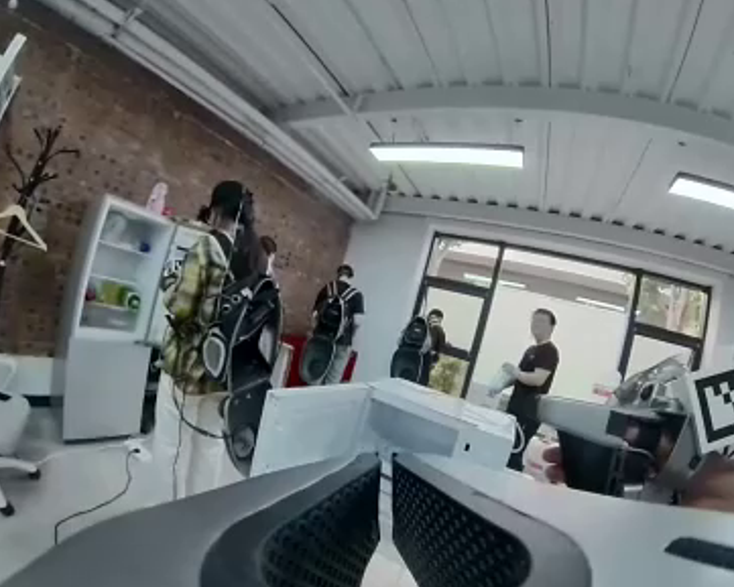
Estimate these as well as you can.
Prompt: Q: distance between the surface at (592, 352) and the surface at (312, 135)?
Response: About 3.92 metres, straight-line.

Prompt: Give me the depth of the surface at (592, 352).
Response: I'd estimate 2.91 metres.

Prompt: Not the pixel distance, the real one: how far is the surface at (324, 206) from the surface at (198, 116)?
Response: It comes to 1.85 metres.

